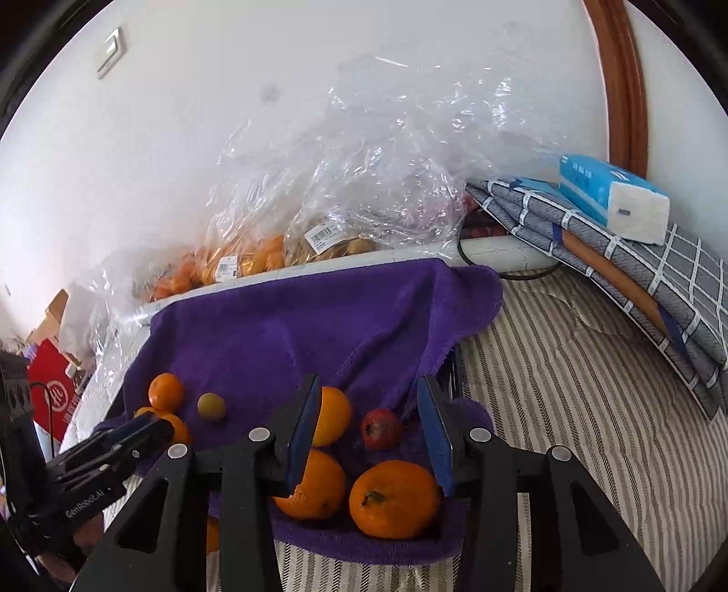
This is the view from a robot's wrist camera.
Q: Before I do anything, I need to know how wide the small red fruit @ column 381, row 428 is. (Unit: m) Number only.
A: 0.023
